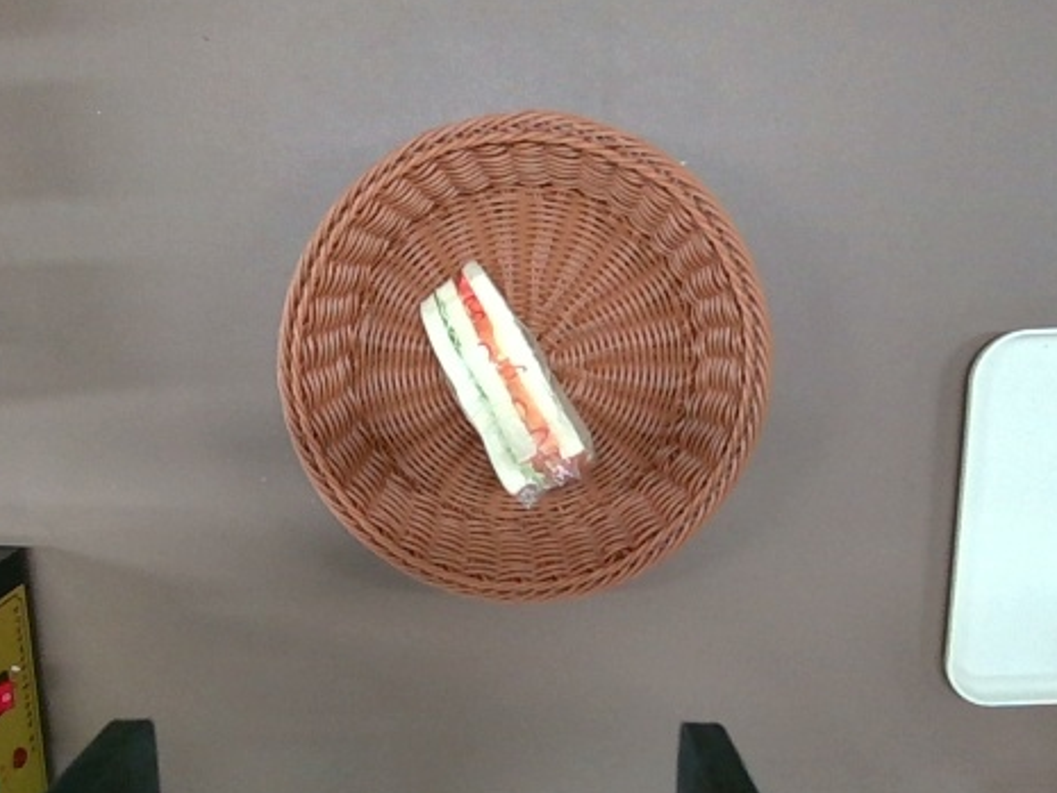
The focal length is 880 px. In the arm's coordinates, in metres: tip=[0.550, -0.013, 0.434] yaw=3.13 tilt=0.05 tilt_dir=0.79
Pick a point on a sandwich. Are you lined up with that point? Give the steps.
Sandwich: pixel (503, 385)
Where the gripper would land: (483, 433)
Offset right in the image ≈ 0.011 m
Offset up in the image ≈ 0.025 m
Image right, in the arm's axes = (cos(yaw), sin(yaw)) = (cos(3.13), sin(3.13)) = (-1.000, 0.012)
Image up, in the arm's axes = (-sin(yaw), cos(yaw)) = (-0.012, -1.000)
Move = offset right * image right + offset up * image up = 0.011 * (-1.000, 0.012) + 0.025 * (-0.012, -1.000) = (-0.011, -0.025) m
Goal = tip + move = (0.550, -0.013) + (-0.011, -0.025) = (0.539, -0.038) m
Length of the move = sqrt((-0.011)^2 + (-0.025)^2) = 0.027 m
Lined up (within 0.02 m)? 0.027 >= 0.02, so no
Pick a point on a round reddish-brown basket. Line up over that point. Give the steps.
Round reddish-brown basket: pixel (667, 510)
Where the gripper would land: (483, 433)
Offset right in the image ≈ 0.113 m
Offset up in the image ≈ -0.063 m
Image right, in the arm's axes = (cos(yaw), sin(yaw)) = (cos(3.13), sin(3.13)) = (-1.000, 0.012)
Image up, in the arm's axes = (-sin(yaw), cos(yaw)) = (-0.012, -1.000)
Move = offset right * image right + offset up * image up = 0.113 * (-1.000, 0.012) + (-0.063) * (-0.012, -1.000) = (-0.112, 0.064) m
Goal = tip + move = (0.550, -0.013) + (-0.112, 0.064) = (0.438, 0.051) m
Length of the move = sqrt((-0.112)^2 + 0.064^2) = 0.129 m
Lined up already (within 0.02 m)? 0.129 >= 0.02, so no
